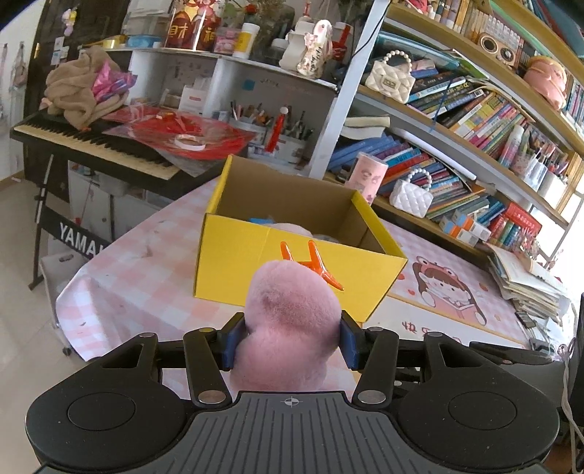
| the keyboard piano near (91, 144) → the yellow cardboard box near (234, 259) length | 63.1 centimetres |
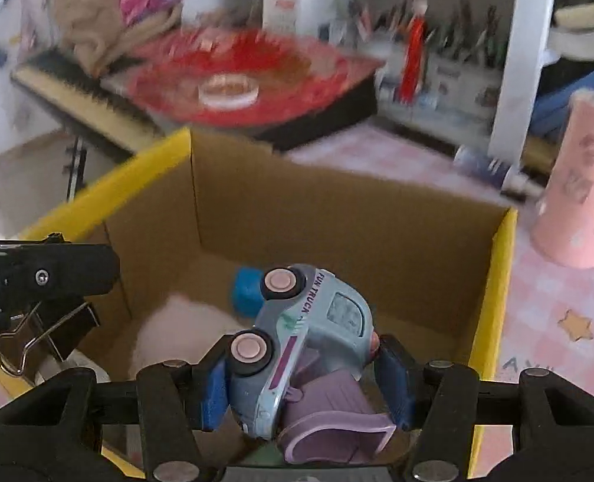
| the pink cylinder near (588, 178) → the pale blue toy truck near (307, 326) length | 33.7 centimetres |
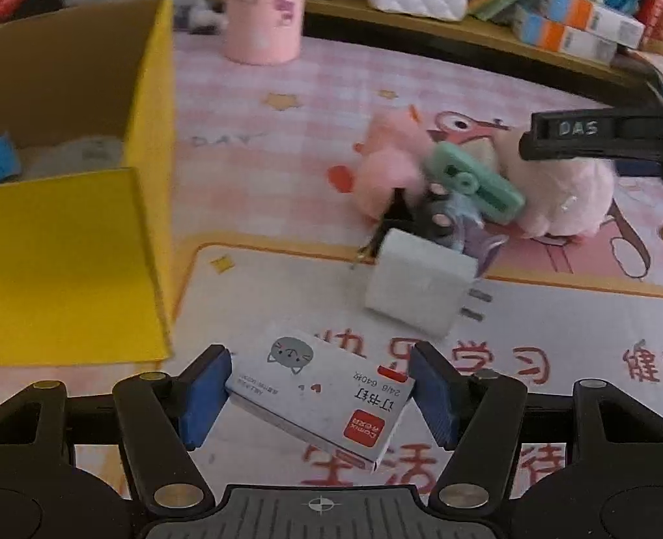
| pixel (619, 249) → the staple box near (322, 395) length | 32.1 centimetres |
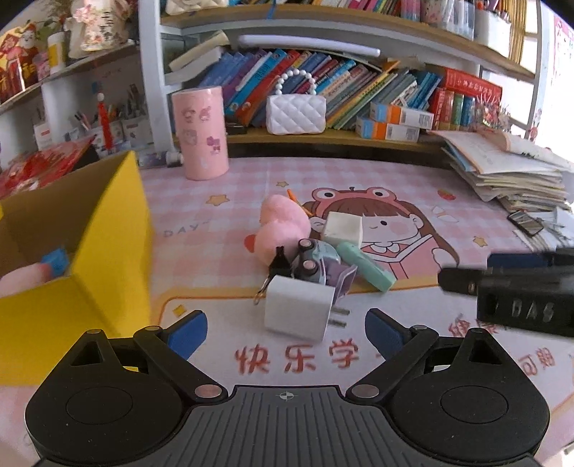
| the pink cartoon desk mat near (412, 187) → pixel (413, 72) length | 35.6 centimetres |
